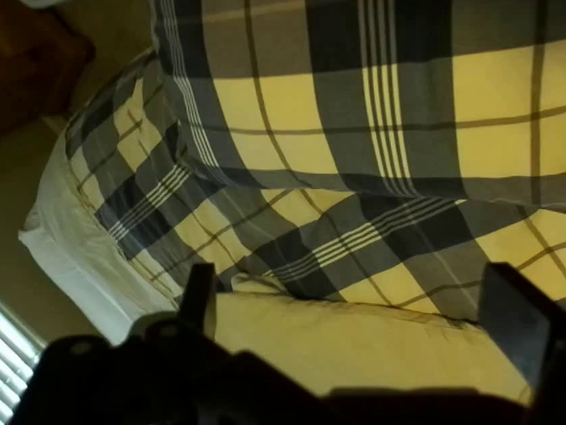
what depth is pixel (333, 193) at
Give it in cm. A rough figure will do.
90
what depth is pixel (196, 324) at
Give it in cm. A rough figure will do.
12
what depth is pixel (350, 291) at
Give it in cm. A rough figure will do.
100
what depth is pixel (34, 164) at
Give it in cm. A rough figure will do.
202
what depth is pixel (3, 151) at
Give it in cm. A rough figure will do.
196
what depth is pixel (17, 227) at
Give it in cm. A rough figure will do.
187
